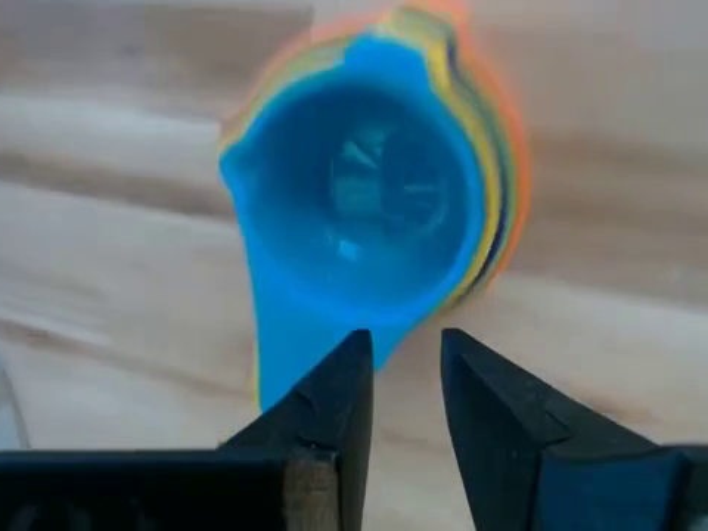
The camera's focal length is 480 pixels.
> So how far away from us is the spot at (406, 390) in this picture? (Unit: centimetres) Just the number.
21.7
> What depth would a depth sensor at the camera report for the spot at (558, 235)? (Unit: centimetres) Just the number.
17.2
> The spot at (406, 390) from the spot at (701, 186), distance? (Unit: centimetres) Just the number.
13.8
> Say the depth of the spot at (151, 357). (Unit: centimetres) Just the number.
26.5
